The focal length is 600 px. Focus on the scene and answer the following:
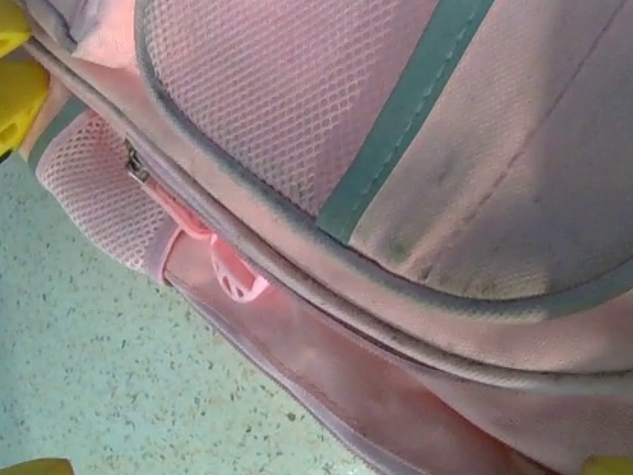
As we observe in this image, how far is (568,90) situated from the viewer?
0.350 ft

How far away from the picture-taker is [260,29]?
0.140 m

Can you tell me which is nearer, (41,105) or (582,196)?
(582,196)

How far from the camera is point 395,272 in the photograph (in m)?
0.132

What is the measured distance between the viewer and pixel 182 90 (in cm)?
15.3

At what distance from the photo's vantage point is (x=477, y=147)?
11.7 cm

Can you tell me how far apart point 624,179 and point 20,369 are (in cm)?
33.5

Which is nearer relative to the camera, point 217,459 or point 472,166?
point 472,166

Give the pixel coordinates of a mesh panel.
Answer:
[284,35]

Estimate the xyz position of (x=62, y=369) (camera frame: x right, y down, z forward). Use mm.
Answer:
(-135, 71, 313)

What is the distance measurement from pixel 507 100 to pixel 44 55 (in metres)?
0.181

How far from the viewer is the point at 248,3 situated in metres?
0.141

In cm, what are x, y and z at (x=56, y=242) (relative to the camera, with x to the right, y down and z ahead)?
(-14.2, 0.3, 32.4)

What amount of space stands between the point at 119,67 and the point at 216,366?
0.125 metres

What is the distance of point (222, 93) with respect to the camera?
0.147 meters

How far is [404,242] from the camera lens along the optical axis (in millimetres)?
129

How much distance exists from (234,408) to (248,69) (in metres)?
0.150

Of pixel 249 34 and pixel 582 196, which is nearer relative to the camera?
pixel 582 196
